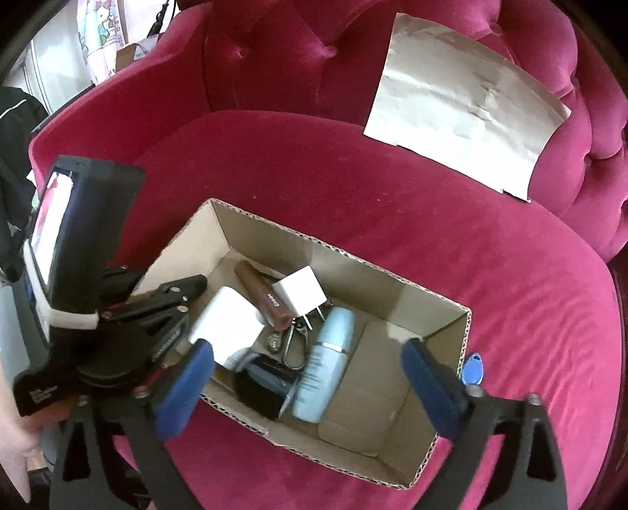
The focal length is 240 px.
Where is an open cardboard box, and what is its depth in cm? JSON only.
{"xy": [345, 255], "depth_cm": 15.1}
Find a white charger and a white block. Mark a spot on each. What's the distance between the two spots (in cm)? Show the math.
White charger: at (300, 292), depth ≈ 17.1 cm
White block: at (228, 326), depth ≈ 16.4 cm
Gap in the image plane ≈ 5.8 cm
Depth gap = 17.1 - 16.4 = 0.7 cm
Straight-line distance = √(gap in the image plane² + depth gap²) = √(5.8² + 0.7²) = 5.8 cm
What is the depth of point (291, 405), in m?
0.162
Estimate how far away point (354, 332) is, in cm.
19.0
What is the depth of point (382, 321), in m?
0.194
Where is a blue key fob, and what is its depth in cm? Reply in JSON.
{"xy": [473, 367], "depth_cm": 17.1}
